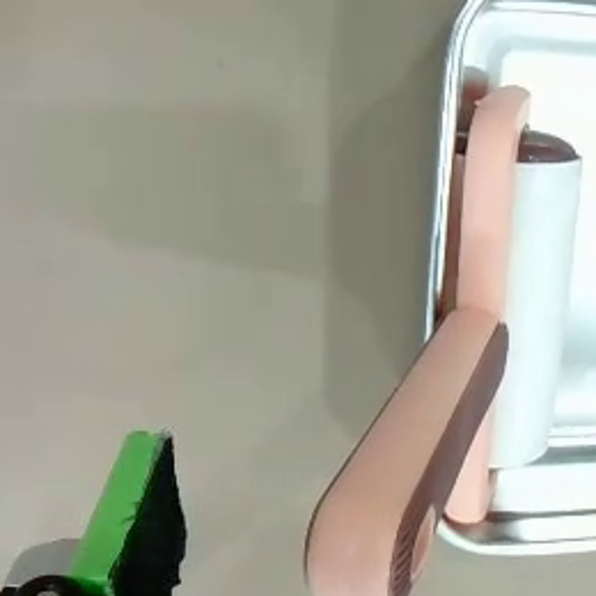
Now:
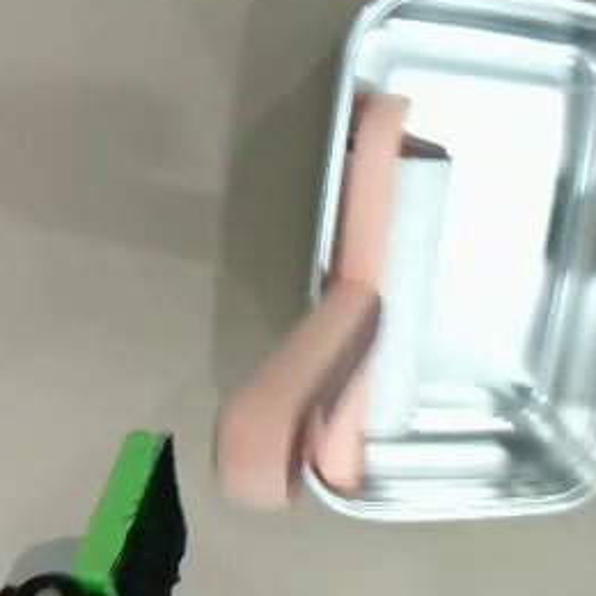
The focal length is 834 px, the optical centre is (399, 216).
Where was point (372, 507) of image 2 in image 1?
[501, 542]
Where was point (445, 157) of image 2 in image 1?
[573, 156]
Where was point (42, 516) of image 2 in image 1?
hidden
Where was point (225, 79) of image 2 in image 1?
[321, 79]
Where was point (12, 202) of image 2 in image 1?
[99, 227]
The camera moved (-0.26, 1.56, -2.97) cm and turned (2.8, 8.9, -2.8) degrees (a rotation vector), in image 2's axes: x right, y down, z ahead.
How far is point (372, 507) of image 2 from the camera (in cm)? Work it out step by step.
In image 1: (501, 542)
Lens distortion: too large to triangulate
Depth by eye ~ 28.4 cm
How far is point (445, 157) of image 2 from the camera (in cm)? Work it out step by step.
In image 1: (573, 156)
Lens distortion: small
Corrected for the turn = (573, 156) rotated by (-2.8, -8.9, 2.8) degrees = (442, 203)
Disparity in y = 203 - 157 = 46 px
Pixels from centre = 203 - 216 = -13 px
Depth = (focal length * move down - pixels from centre * move ahead) / disparity = (834 * 1.56 - (-13) * (-2.97)) / 46 = (1301.04 - 38.61) / 46 = 1262.43 / 46 = 27.4 cm
